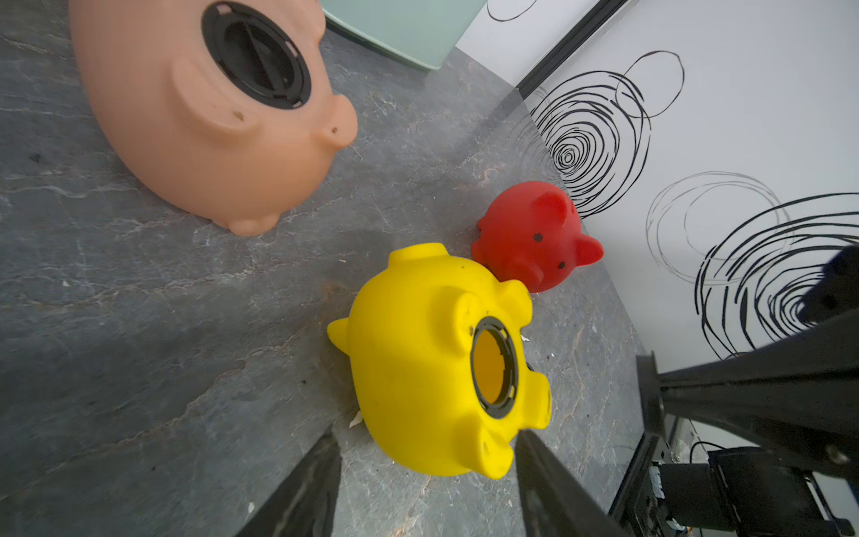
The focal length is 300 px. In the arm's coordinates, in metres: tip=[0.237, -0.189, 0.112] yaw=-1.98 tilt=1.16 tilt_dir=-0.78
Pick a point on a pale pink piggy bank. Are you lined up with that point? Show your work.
Pale pink piggy bank: pixel (185, 129)
Spot straight below the gripper: (302, 453)
Gap right in the picture ≈ -0.093 m
Gap up in the picture ≈ 0.094 m
Picture right, in the arm's axes = (cos(yaw), sin(yaw)) = (cos(-1.98), sin(-1.98)) = (-0.398, -0.917)
Picture up, in the arm's axes = (-sin(yaw), cos(yaw)) = (0.917, -0.398)
Move = gap right × picture right + gap up × picture up = -0.093 × (-0.398, -0.917) + 0.094 × (0.917, -0.398) = (0.123, 0.048) m
Target = tip + move = (0.237, -0.189) + (0.123, 0.048) = (0.360, -0.141) m
Length of the move = √(0.123² + 0.048²) = 0.132 m
Lined up (within 0.02 m)? 0.132 ≥ 0.02, so no
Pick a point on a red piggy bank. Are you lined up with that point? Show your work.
Red piggy bank: pixel (529, 237)
Spot straight below the gripper: (302, 453)
Gap right in the picture ≈ 0.151 m
Gap up in the picture ≈ 0.167 m
Picture right, in the arm's axes = (cos(yaw), sin(yaw)) = (cos(-1.98), sin(-1.98)) = (-0.398, -0.917)
Picture up, in the arm's axes = (-sin(yaw), cos(yaw)) = (0.917, -0.398)
Move = gap right × picture right + gap up × picture up = 0.151 × (-0.398, -0.917) + 0.167 × (0.917, -0.398) = (0.093, -0.205) m
Target = tip + move = (0.237, -0.189) + (0.093, -0.205) = (0.330, -0.394) m
Length of the move = √(0.093² + (-0.205)²) = 0.225 m
Lined up (within 0.02 m)? 0.225 ≥ 0.02, so no
